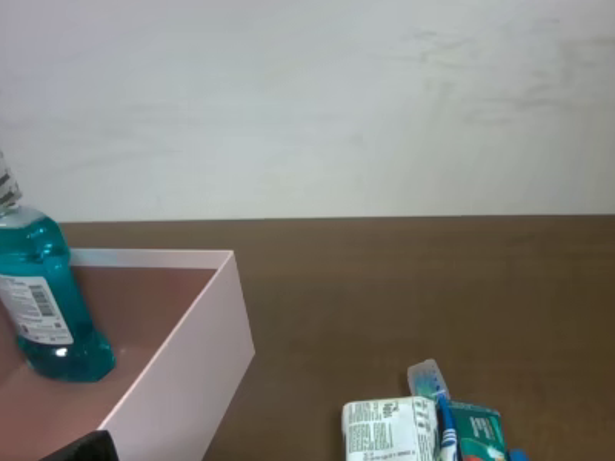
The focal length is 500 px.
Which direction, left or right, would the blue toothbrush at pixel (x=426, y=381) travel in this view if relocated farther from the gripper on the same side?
right
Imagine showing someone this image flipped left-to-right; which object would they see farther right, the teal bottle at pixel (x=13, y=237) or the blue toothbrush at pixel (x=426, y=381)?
the teal bottle
